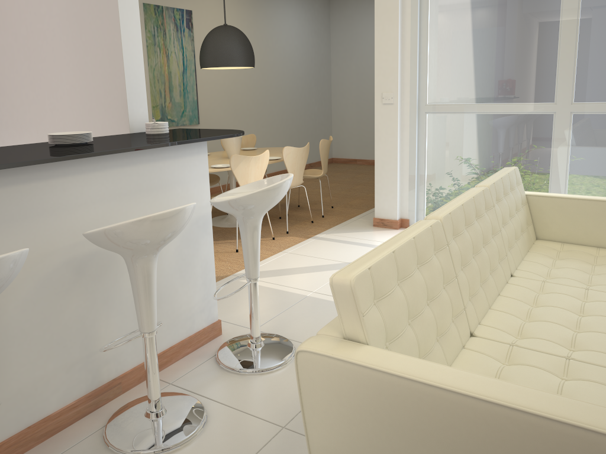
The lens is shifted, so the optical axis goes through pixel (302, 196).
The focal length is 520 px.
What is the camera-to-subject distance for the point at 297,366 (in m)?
1.49

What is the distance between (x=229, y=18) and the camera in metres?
7.62

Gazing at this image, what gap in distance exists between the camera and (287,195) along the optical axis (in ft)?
24.2

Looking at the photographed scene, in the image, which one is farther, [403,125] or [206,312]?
[403,125]

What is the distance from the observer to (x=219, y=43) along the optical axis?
5397mm

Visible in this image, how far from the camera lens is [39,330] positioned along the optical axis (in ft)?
7.21

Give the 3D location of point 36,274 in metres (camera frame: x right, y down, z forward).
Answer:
(-1.10, 0.32, 2.17)

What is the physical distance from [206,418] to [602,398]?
5.21ft

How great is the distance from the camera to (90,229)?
2363 mm

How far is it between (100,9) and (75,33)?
296 millimetres

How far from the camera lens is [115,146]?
2460 millimetres

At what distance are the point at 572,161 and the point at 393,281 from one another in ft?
11.9

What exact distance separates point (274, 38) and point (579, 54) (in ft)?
17.1

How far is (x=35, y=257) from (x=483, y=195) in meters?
2.09

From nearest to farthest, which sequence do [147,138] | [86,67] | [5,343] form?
[5,343], [147,138], [86,67]

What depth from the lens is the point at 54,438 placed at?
2263 millimetres

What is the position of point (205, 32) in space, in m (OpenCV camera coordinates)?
(-1.35, -2.26, 7.23)

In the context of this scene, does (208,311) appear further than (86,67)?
No

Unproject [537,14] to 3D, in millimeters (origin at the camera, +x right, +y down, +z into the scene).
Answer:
(2029, -1572, 4530)

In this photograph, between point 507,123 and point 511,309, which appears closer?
point 511,309

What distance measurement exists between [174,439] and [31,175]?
1.24 meters

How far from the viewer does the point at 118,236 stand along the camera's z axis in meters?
1.94

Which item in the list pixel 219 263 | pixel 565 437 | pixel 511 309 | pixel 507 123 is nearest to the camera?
pixel 565 437
